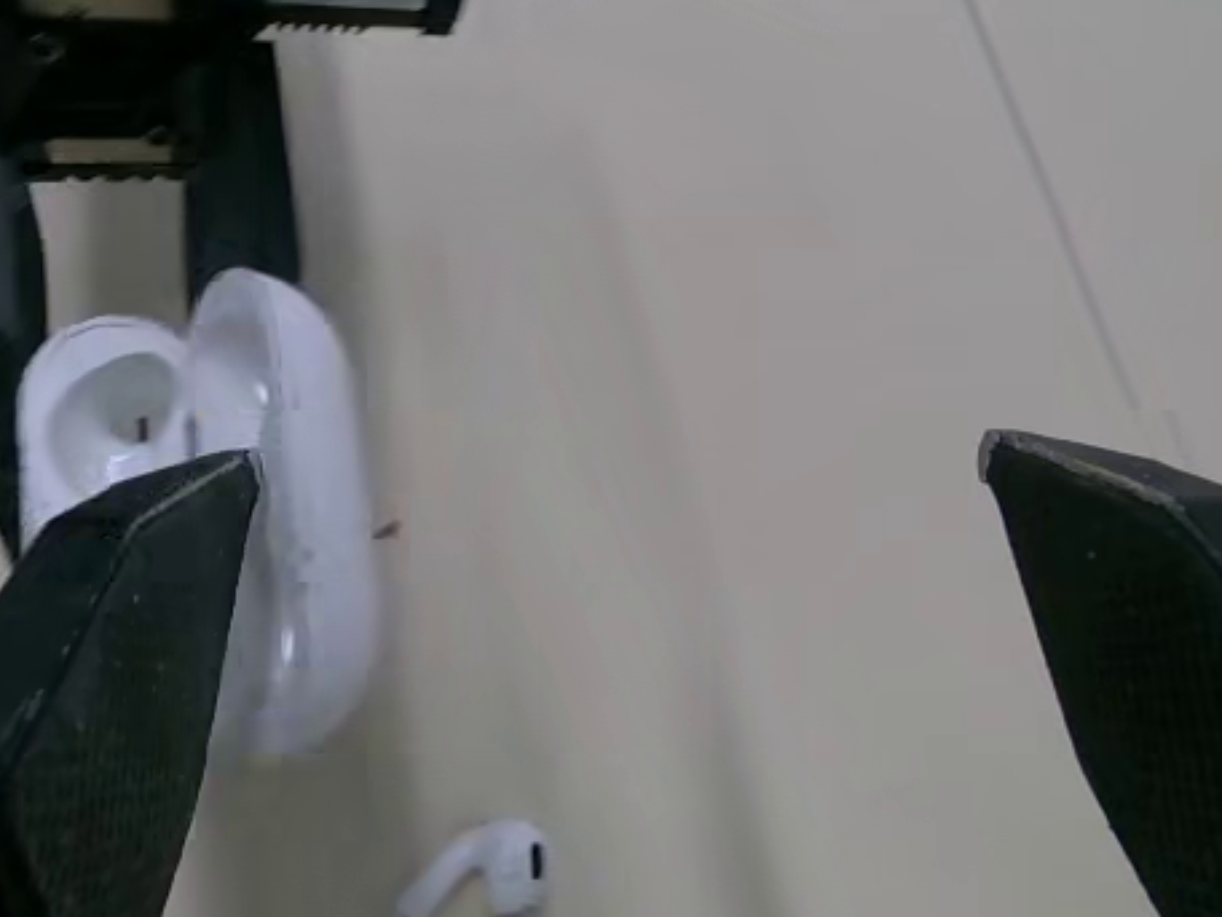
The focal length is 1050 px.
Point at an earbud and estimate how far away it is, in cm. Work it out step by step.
Location: (510, 867)
Opposite edges: (423, 872), (549, 868)
Size in the image = sqrt((549 - 423)^2 + (872 - 868)^2) = 126 px
Real size ≈ 2.5 cm
Distance from the camera = focal length * real size / size in the image = 1050 * 2.5 / 126 = 20.8 cm
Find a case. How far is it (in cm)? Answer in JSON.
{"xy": [258, 532], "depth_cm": 10.3}
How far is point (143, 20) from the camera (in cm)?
14.1
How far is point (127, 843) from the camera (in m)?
0.07
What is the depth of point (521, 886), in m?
0.21
